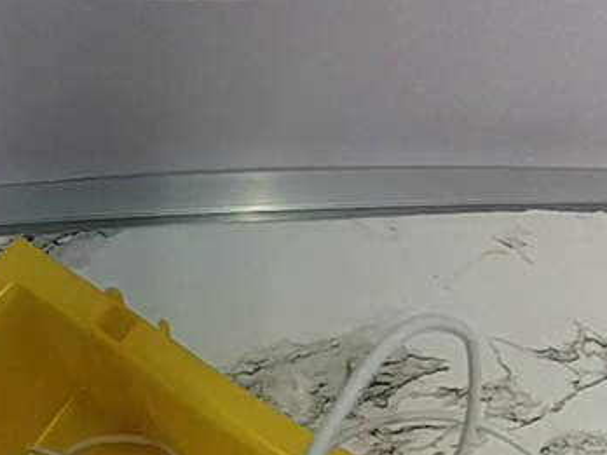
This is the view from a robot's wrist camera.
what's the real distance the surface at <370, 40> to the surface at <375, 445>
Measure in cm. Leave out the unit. 14.0
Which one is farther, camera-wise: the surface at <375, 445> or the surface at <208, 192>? surface at <208, 192>
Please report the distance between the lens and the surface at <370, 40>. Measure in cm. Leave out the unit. 20.1
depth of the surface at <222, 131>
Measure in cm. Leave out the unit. 23.1
